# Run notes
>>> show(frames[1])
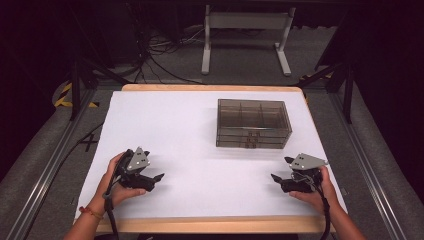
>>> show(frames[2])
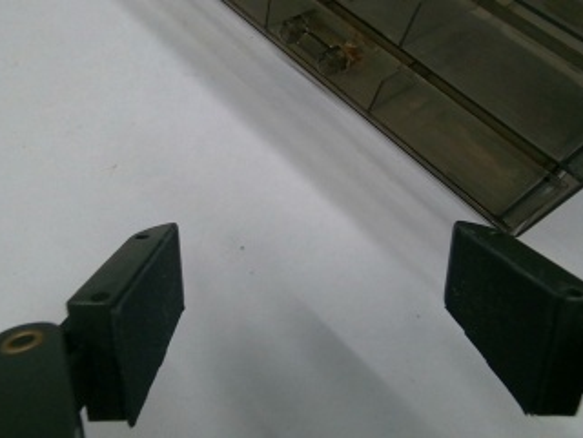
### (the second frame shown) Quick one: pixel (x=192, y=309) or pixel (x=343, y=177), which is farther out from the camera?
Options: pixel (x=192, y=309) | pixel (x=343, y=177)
pixel (x=343, y=177)

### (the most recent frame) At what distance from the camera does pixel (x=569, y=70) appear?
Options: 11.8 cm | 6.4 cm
11.8 cm

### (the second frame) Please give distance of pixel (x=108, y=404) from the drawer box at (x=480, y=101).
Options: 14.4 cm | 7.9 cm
14.4 cm

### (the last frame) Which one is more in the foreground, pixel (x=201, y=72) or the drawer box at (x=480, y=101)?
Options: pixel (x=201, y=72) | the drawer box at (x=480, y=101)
the drawer box at (x=480, y=101)

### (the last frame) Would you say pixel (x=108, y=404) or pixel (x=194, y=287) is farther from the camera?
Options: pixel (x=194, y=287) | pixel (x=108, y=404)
pixel (x=194, y=287)

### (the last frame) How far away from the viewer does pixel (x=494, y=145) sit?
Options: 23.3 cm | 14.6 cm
14.6 cm

